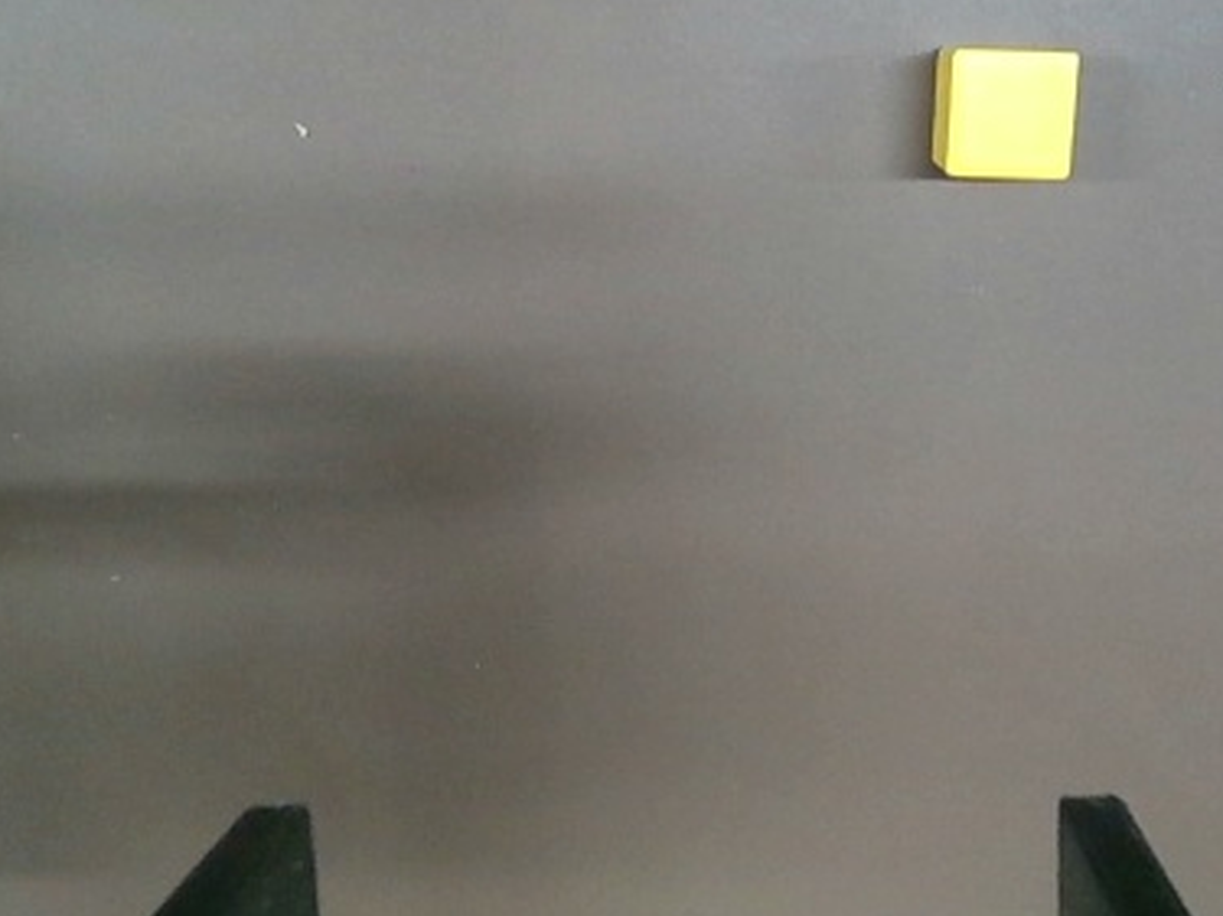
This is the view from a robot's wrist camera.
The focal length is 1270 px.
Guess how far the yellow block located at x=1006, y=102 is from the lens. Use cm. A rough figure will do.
~50 cm.
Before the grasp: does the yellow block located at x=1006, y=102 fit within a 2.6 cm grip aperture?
Nope.
